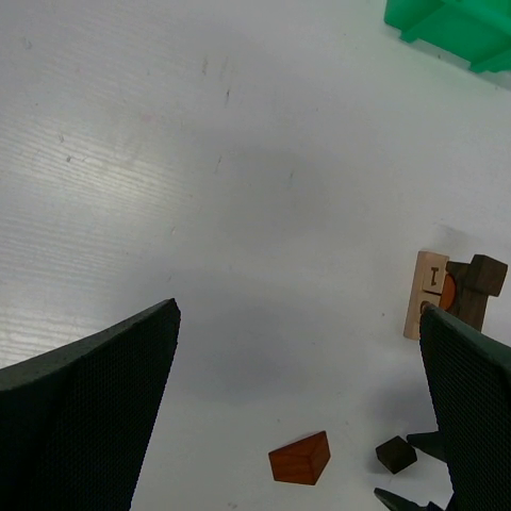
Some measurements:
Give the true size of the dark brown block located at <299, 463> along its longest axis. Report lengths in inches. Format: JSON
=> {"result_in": 2}
